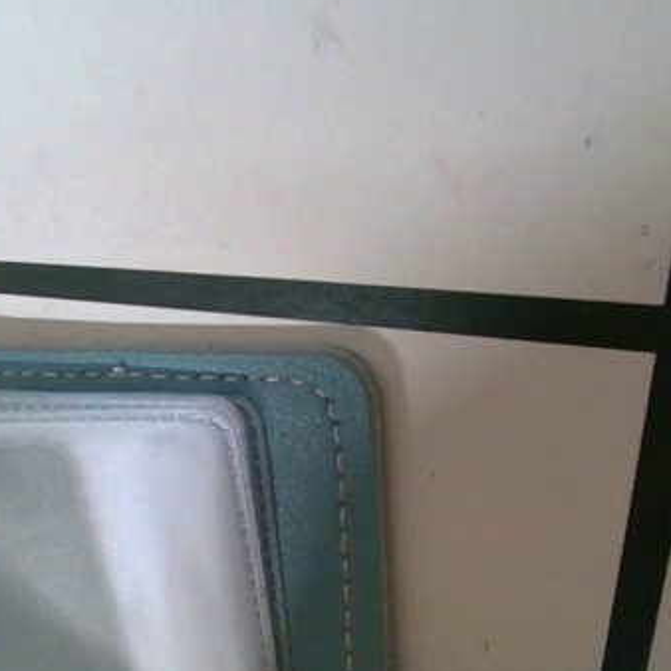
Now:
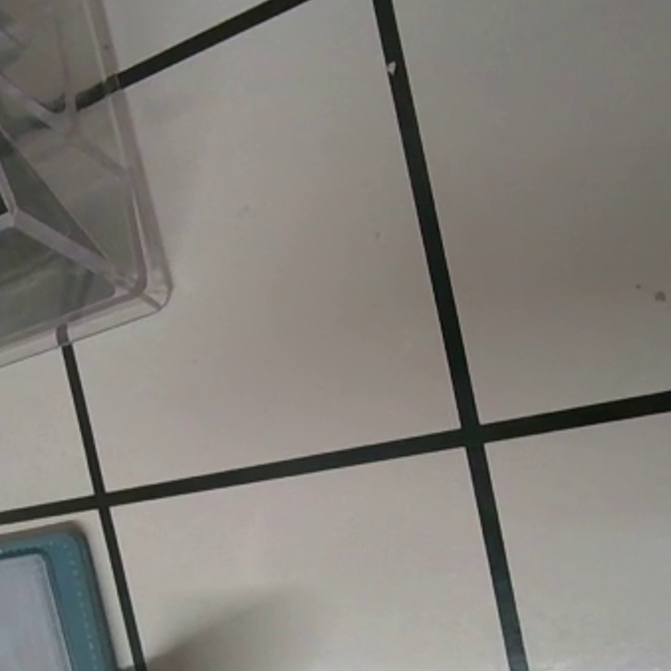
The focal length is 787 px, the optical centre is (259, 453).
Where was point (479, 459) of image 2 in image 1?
out of view
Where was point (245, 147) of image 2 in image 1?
out of view
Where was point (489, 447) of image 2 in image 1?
out of view
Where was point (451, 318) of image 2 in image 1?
out of view
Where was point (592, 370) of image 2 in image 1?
out of view
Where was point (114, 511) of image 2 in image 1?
out of view
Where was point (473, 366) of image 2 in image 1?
out of view
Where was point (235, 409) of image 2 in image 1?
out of view
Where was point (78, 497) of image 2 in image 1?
[589, 299]
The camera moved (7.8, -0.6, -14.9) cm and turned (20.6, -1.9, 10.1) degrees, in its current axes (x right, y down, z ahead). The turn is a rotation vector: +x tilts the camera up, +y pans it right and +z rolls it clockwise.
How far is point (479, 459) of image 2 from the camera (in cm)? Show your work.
Match in image 1: out of view, so can't triangulate
Estimated depth ≈ 16.4 cm
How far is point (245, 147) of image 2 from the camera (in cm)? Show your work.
Match in image 1: out of view, so can't triangulate
Estimated depth ≈ 17.8 cm
